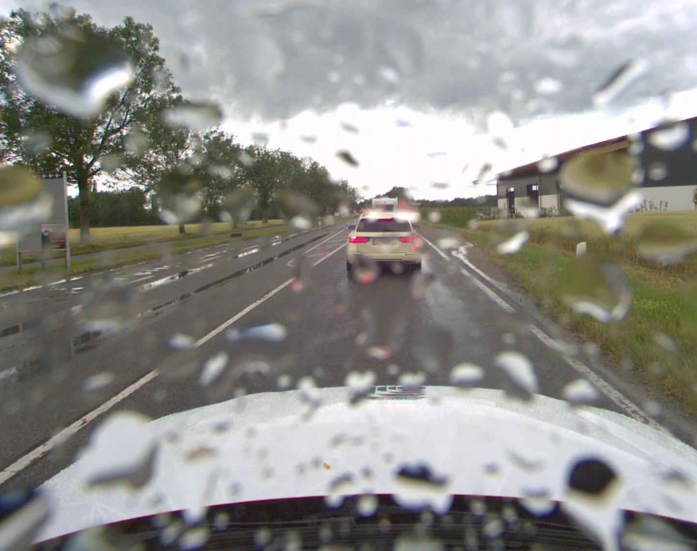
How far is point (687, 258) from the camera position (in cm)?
1063

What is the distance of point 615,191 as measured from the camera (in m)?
46.9

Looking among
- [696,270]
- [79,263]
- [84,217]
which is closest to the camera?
[696,270]

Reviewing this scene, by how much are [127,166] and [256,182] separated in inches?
1149

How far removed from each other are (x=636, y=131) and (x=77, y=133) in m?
44.9

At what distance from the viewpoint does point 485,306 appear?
7441 mm

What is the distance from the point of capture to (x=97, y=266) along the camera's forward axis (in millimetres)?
17513

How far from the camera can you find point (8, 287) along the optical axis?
530 inches

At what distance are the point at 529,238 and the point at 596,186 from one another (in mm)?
34837

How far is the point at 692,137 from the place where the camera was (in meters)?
41.9

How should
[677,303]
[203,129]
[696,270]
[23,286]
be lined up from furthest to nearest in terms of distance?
[203,129]
[23,286]
[696,270]
[677,303]

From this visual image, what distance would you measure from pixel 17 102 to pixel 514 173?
2442 inches

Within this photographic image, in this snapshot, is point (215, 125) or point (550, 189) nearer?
point (215, 125)

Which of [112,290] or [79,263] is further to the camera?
[79,263]

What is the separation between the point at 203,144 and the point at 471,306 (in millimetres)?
34341

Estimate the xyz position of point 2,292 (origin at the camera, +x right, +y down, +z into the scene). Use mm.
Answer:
(-8901, 339, 13080)

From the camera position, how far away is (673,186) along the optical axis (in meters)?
42.7

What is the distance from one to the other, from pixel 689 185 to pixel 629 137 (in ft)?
23.8

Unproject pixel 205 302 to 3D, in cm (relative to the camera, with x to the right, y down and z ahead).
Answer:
(-241, 42, 844)

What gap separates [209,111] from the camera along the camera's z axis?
40.5 meters

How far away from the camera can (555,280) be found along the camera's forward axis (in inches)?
323

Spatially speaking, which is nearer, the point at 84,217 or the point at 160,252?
the point at 160,252

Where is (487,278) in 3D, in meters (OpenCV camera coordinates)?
(3.01, 0.04, 10.03)
